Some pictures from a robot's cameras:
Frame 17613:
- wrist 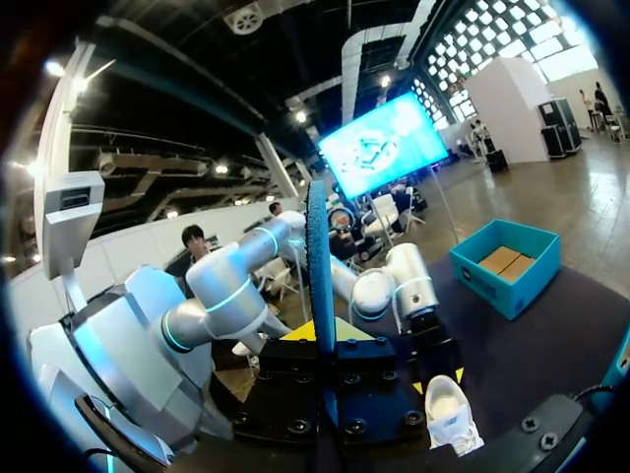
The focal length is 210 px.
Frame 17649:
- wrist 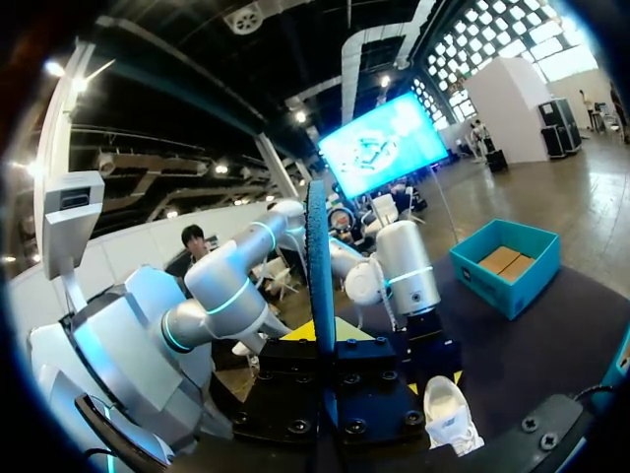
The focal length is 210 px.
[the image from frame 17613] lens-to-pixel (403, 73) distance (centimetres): 485
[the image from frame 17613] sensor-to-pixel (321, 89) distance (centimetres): 460
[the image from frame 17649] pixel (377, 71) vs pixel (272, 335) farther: pixel (377, 71)
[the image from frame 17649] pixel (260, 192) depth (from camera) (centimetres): 652
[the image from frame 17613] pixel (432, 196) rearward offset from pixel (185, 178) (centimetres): 80
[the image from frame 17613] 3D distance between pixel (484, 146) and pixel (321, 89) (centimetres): 524
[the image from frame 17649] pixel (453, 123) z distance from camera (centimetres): 561
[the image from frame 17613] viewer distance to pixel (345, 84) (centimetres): 453
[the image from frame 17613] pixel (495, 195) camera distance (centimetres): 287
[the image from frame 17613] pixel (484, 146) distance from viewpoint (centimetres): 461
